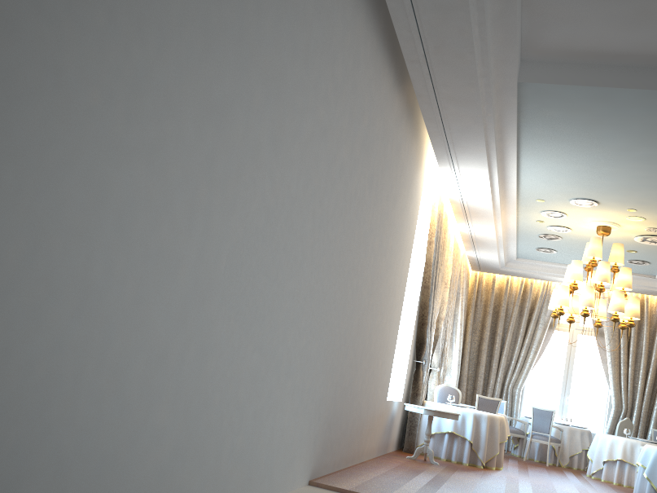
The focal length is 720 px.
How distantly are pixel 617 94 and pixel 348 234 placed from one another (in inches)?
128

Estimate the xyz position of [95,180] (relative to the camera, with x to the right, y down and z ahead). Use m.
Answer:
(-0.92, -0.26, 2.83)

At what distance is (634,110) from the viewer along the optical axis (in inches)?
309

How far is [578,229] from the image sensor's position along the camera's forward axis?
1310 centimetres

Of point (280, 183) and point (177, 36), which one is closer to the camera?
point (177, 36)

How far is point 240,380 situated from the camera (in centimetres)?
459

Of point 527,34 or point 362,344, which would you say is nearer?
point 527,34

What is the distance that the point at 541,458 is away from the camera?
15021 millimetres

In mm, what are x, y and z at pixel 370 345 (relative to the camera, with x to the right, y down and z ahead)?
(478, 1138, 8323)

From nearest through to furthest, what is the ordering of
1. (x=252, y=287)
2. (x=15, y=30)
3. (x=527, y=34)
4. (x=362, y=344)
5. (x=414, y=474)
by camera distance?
(x=15, y=30)
(x=252, y=287)
(x=527, y=34)
(x=362, y=344)
(x=414, y=474)

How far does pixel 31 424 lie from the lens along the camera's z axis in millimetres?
2629

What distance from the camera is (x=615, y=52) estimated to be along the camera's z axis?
7.21 metres

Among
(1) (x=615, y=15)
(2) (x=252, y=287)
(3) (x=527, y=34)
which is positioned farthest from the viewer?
(3) (x=527, y=34)

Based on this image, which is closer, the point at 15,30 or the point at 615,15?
the point at 15,30

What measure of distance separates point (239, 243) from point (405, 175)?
16.4ft

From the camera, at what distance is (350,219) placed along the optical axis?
22.0 feet

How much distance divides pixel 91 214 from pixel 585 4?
5.25 m

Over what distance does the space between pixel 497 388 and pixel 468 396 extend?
79cm

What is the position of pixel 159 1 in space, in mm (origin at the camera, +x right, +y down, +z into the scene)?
(-727, -1055, 3120)

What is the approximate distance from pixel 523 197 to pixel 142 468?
371 inches

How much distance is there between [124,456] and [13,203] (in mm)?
1445

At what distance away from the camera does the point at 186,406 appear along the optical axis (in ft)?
12.7

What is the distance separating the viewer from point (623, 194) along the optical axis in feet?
35.1
